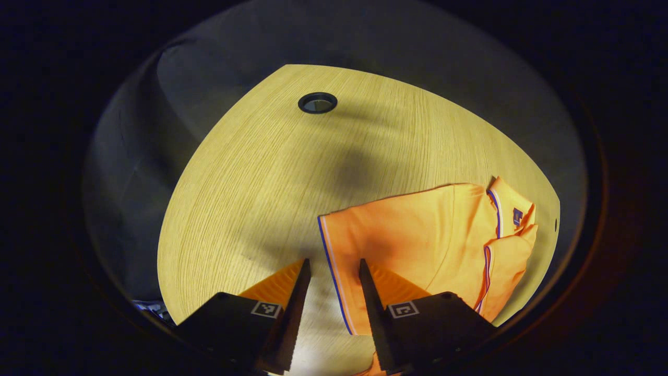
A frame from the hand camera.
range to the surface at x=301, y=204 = 168 mm
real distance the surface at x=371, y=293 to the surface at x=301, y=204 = 116 mm
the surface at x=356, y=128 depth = 201 mm
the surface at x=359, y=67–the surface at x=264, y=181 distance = 303 mm
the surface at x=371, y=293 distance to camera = 90 mm
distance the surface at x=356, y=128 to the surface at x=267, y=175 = 129 mm
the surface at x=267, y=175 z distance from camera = 180 mm
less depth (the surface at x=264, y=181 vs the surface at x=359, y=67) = the surface at x=264, y=181
